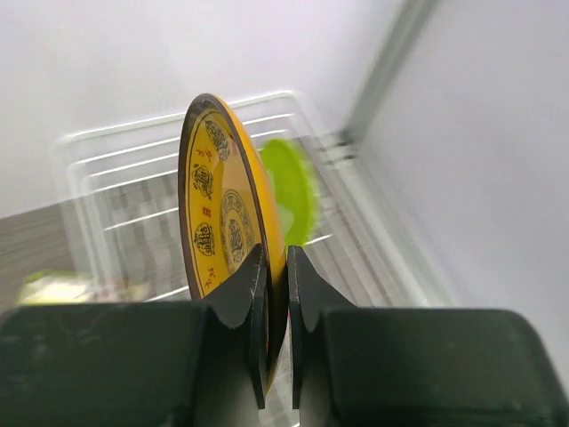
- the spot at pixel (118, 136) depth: 0.420 meters
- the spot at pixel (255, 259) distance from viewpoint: 0.123 meters
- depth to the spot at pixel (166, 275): 0.445 meters
